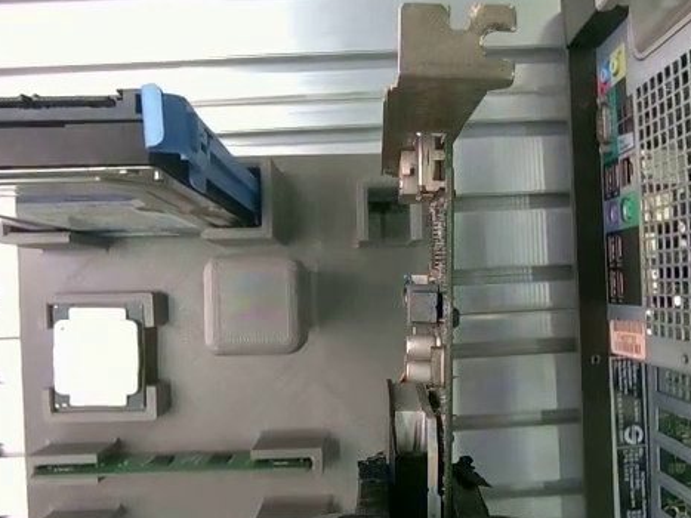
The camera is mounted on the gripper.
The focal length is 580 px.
### Which one's further back, the gpu at (432, 313) or the spot at pixel (577, 120)?
the spot at pixel (577, 120)

### Find the difference in distance from the camera, the spot at pixel (505, 203) versus the spot at pixel (440, 95). A rough figure will do. Write numbers in words.
one hundred ninety-two millimetres

### Along the viewing direction, how far away is the spot at pixel (6, 375)? A rough figure will do. Write numbers in words.
three hundred twenty-four millimetres

